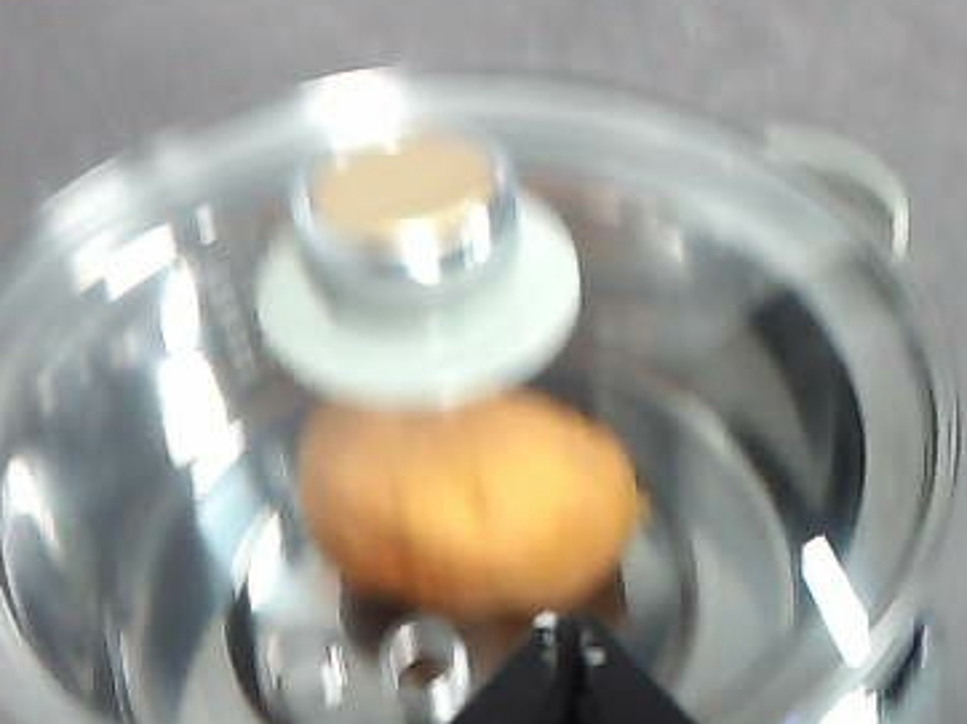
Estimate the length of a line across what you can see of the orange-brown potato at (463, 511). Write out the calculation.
Real size ≈ 9.5 cm
Edge pixels: (305, 521), (644, 500)
Size in pixels = √((644 − 305)² + (521 − 500)²) = 340 px
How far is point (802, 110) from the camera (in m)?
0.570
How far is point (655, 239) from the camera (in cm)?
35.7
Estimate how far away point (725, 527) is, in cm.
36.2
